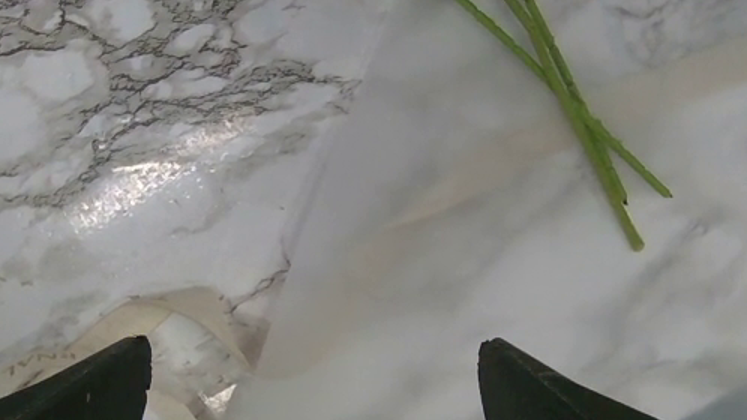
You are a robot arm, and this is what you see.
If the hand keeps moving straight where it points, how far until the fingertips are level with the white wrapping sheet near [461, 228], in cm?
approximately 14.8 cm

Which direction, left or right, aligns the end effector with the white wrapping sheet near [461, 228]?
right

